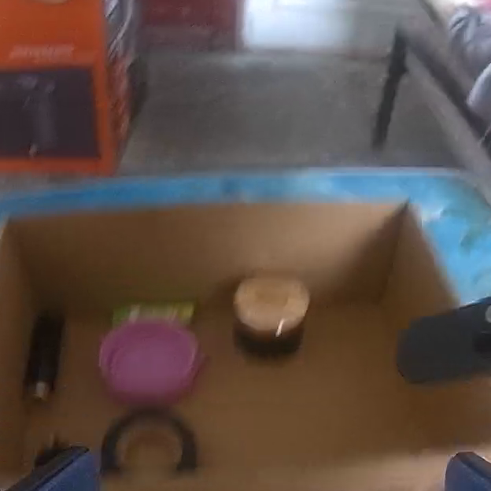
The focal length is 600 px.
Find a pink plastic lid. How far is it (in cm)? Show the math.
Location: (150, 363)
Endpoints: (99, 362), (201, 362)
Span in pixels = 201 - 99 = 102 px
Real span ≈ 7.6 cm
Distance = focal length · real span / span in pixels = 600 · 7.6 / 102 = 44.7 cm
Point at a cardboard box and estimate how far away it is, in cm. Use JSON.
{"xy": [311, 437], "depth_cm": 41.3}
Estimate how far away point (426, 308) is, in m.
0.41
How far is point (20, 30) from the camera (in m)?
1.10
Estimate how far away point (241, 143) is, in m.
1.54
